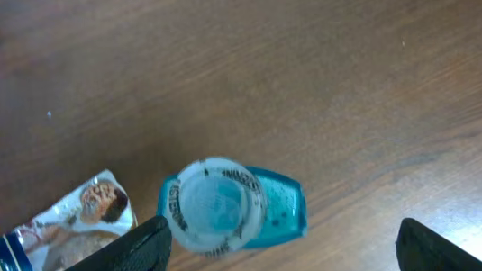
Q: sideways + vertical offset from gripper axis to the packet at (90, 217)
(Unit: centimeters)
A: 15 left, 9 down
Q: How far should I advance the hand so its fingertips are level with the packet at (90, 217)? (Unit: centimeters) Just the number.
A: 11
